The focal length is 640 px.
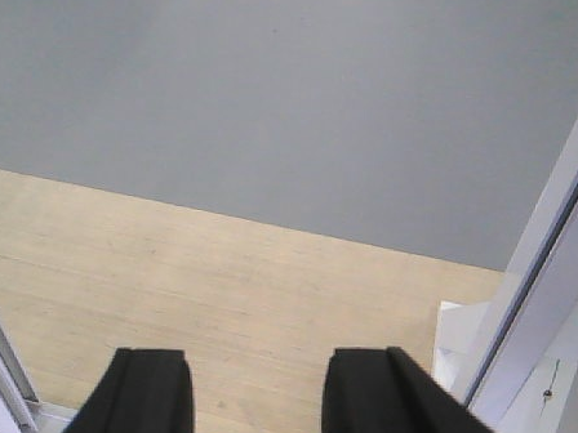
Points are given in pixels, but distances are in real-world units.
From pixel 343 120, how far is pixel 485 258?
0.549m

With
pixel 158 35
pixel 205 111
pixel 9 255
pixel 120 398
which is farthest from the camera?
pixel 158 35

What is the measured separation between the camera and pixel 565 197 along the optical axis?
1.563 ft

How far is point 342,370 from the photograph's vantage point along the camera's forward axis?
0.377ft

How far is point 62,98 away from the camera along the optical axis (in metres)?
1.750

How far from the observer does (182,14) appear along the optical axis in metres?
2.075

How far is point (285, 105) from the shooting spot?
1.766 meters

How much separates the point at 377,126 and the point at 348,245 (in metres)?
0.439

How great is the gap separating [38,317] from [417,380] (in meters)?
1.260

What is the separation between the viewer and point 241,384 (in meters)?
1.163

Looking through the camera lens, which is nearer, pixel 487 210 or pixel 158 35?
pixel 487 210

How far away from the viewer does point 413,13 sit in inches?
83.93

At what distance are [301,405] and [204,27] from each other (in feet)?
4.334

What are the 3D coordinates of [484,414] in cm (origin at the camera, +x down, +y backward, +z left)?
(19.3, -63.8, -19.0)

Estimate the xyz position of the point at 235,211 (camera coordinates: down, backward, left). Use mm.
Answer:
(-10, -1468, 122)

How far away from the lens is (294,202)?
1.501 metres

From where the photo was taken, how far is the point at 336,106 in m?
1.771

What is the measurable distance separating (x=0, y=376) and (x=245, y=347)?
0.447 m

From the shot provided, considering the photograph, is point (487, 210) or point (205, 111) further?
point (205, 111)

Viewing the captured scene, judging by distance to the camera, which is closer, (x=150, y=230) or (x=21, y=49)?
(x=150, y=230)

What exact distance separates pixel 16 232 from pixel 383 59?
1154mm

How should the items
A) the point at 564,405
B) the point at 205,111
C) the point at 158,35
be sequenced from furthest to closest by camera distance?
the point at 158,35 > the point at 205,111 > the point at 564,405

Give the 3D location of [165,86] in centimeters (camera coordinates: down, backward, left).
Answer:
(-36.6, -180.5, 34.7)
